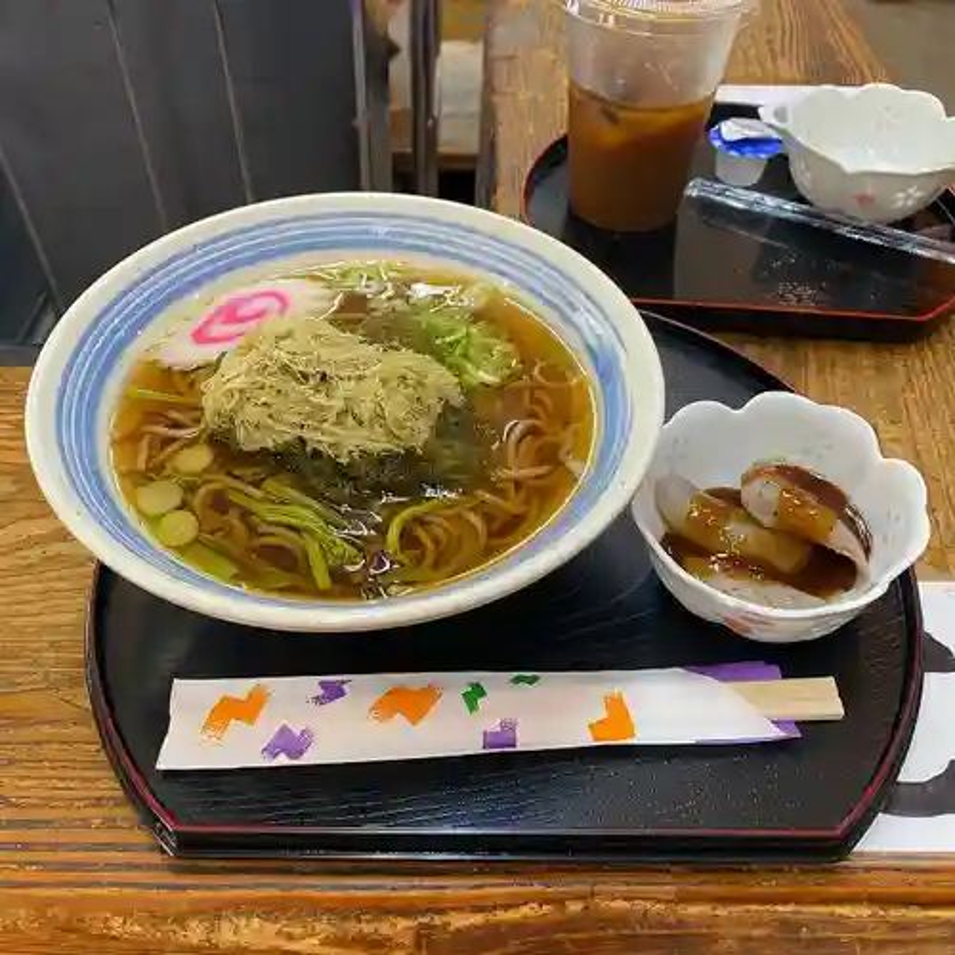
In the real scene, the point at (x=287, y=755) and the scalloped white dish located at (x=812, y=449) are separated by 21.0 centimeters, point to point.
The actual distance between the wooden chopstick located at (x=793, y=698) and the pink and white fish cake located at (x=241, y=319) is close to 25.1 centimeters.
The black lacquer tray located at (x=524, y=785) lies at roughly 49.5 centimeters from the camera.
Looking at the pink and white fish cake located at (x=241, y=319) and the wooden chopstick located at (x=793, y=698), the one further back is the pink and white fish cake.
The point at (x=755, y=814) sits 48.9 centimeters from the camera.
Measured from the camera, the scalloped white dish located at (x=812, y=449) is 56.4 centimeters away.
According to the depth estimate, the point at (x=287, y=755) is 49.9 centimeters from the camera.
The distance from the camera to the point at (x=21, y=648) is 54.4 centimeters.
